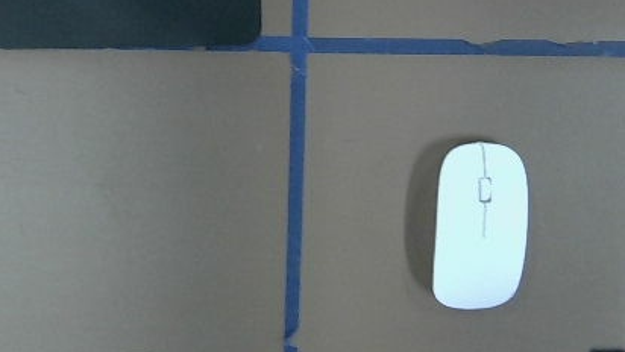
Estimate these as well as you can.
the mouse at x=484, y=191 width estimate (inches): 2.3
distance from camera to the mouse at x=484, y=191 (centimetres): 43.8
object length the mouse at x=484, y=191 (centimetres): 11.1
